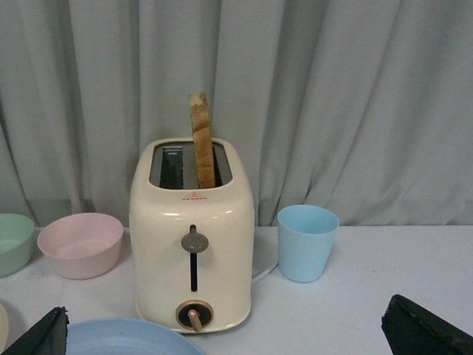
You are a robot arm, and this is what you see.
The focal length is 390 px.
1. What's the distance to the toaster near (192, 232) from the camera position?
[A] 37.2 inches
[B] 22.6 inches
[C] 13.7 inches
C
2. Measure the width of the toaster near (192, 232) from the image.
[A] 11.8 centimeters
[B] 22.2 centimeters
A
